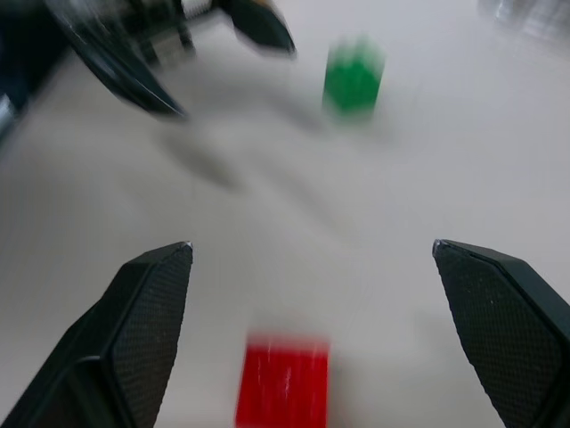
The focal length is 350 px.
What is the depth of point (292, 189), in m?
0.236
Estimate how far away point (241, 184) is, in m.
0.237
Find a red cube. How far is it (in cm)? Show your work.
Position in the image: (282, 390)
Endpoints: (240, 383), (328, 383)
Size in pixels = 328 - 240 = 88 px
True size: about 3.2 cm
Depth = focal length * true size / size in pixels = 350 * 3.2 / 88 = 12.7 cm
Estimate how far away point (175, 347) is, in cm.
8.7
